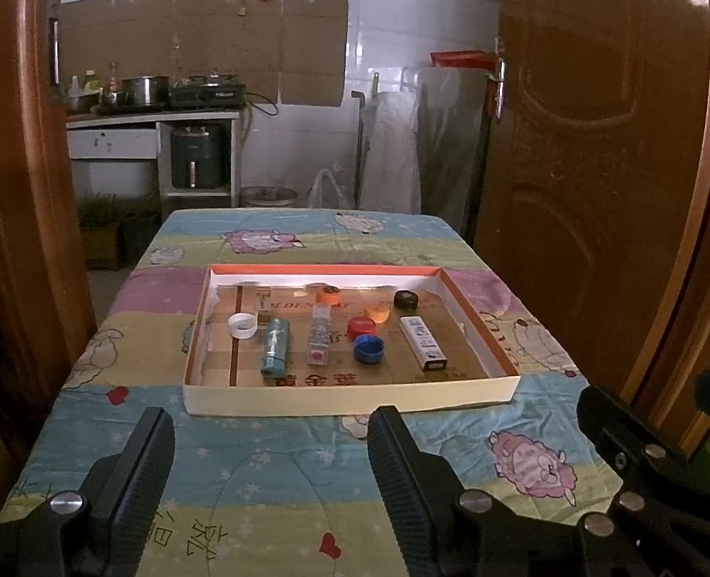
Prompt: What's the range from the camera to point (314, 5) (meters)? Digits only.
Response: 1.943

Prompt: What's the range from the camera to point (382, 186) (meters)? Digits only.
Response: 1.700

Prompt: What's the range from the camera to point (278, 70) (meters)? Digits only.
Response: 2.063

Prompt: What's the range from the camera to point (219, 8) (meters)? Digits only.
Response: 1.855

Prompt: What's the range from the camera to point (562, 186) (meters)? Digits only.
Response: 0.904

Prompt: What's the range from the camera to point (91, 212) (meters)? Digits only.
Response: 1.889

